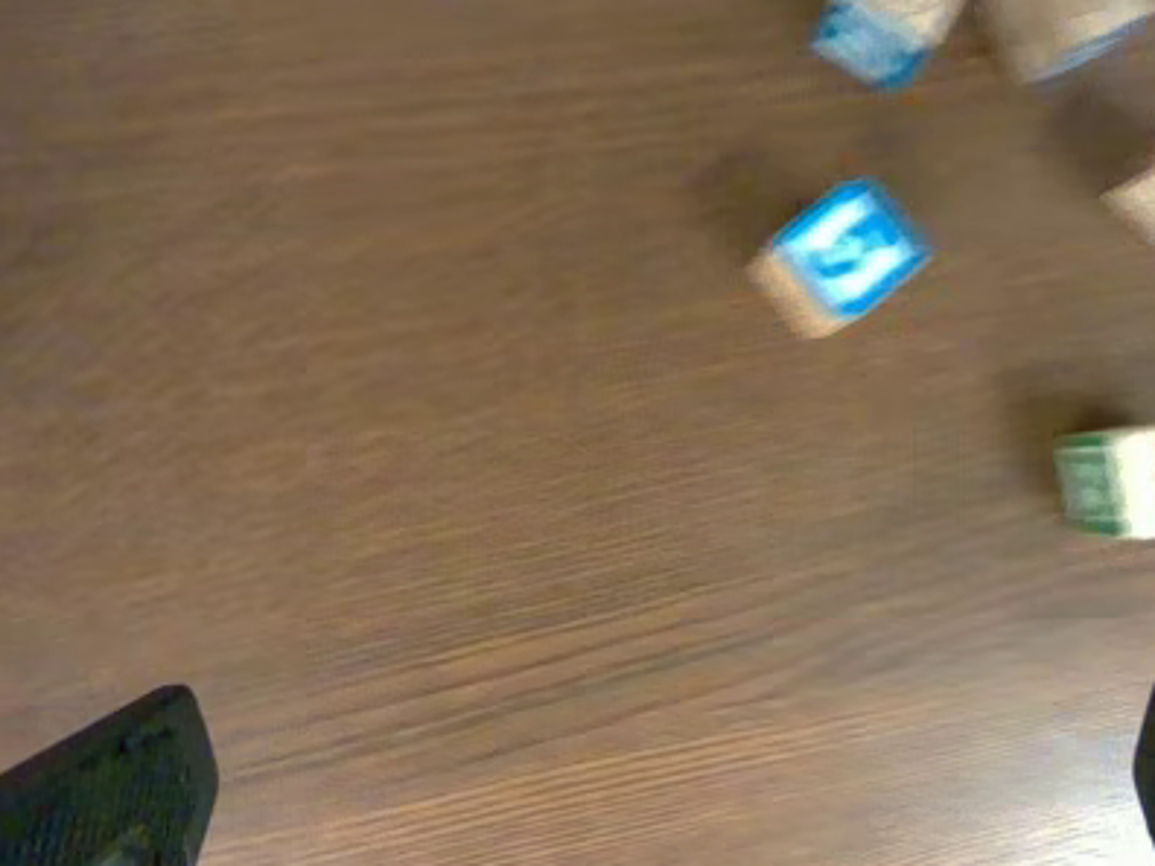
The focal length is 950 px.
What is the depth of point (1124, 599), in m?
0.293
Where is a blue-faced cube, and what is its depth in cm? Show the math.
Position in the image: (844, 252)
Edge pixels: (780, 308), (899, 210)
Apparent size = sqrt((899 - 780)**2 + (308 - 210)**2) = 154 px
True size ~ 4.4 cm
Distance = focal length * true size / apparent size = 950 * 4.4 / 154 = 27.1 cm
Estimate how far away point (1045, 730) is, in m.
0.285
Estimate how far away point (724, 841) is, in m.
0.270
